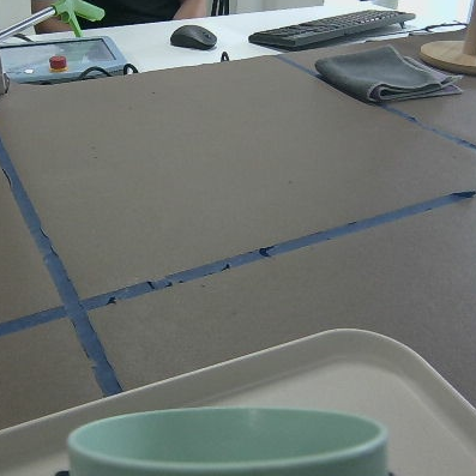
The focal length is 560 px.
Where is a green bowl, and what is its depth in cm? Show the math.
Location: (181, 440)
Edge pixels: (67, 441), (386, 441)
Size in the image = 386 - 67 = 319 px
Real size ≈ 9.4 cm
Depth = focal length × real size / size in the image = 560 × 9.4 / 319 = 16.5 cm
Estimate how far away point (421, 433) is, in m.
0.244
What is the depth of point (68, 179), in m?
0.454
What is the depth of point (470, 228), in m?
0.395
